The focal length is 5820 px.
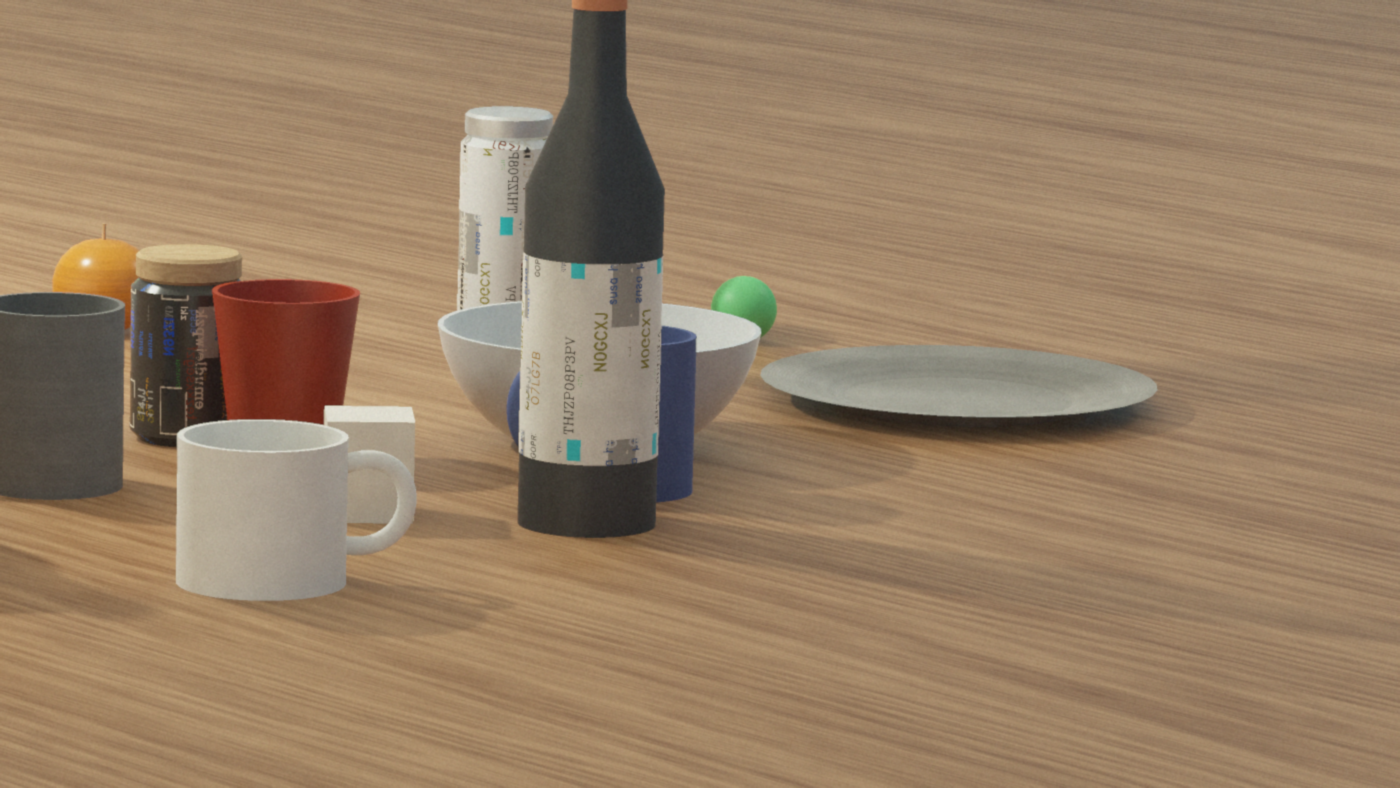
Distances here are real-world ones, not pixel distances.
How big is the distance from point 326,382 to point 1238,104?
6.031 feet

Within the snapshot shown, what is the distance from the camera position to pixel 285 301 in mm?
3366

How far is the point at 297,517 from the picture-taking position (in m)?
2.97

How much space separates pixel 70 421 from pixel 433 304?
0.70m

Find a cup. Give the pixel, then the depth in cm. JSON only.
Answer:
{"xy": [284, 347], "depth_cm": 329.4}

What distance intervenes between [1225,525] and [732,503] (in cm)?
27.5

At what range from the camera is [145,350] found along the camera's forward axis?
3.36 meters

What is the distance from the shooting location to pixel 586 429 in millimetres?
3141

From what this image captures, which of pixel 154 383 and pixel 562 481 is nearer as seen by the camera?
pixel 562 481

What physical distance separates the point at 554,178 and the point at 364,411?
17.6 centimetres

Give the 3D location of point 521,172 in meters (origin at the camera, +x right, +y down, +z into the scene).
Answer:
(-0.114, -0.141, 3.706)

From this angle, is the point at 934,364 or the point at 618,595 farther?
the point at 934,364

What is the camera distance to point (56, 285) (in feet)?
12.20

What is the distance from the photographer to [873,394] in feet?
11.73

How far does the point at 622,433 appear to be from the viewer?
10.324ft

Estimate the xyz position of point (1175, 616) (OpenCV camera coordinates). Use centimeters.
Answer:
(24.5, 11.5, 300.1)

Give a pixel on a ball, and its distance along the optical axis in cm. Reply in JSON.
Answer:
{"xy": [747, 301], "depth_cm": 374.6}

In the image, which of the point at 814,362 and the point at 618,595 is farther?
the point at 814,362

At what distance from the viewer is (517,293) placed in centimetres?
372.0
